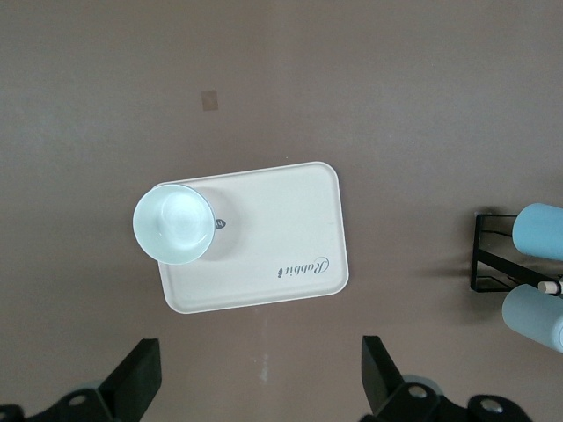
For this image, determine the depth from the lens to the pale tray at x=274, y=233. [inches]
22.0 inches
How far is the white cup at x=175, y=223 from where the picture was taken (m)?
0.538 meters
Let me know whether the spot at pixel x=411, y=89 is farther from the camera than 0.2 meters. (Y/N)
Y
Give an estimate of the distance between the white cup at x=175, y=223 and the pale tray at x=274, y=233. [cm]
15.7 centimeters
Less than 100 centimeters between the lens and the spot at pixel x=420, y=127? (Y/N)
Y
